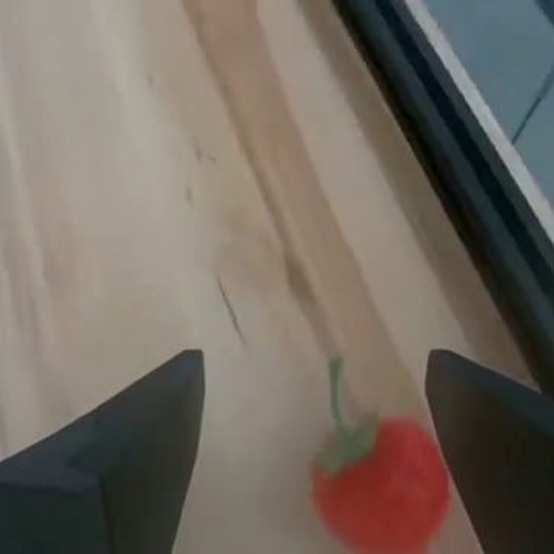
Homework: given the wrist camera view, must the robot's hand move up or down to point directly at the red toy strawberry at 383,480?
down
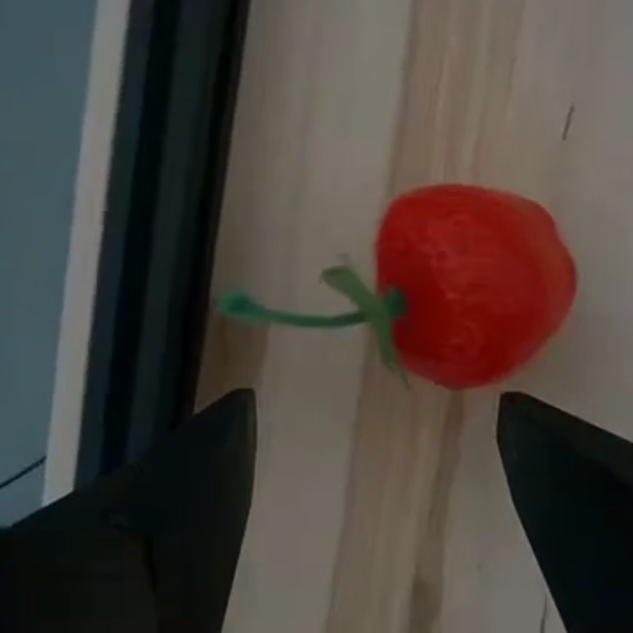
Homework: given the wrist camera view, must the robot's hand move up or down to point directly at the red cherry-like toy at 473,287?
up
